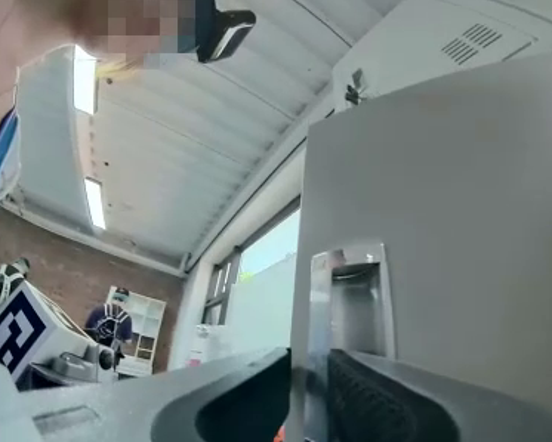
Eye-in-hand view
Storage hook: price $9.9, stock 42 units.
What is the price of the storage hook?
The storage hook costs $9.9.

Distance from camera: which is greater, the spot at pixel (357, 260) or the spot at pixel (321, 40)? Tell me briefly.
That would be the spot at pixel (321, 40).

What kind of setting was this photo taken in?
It was taken indoors, in a room with a brick wall and a pale panelled ceiling.

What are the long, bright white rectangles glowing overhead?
They are ceiling lights.

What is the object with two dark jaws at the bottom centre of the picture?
It is a gripper.

Which is the more faraway one, the recessed metal handle at (348, 296) or the spot at pixel (194, 351)? Tell me briefly.
The spot at pixel (194, 351) is more distant.

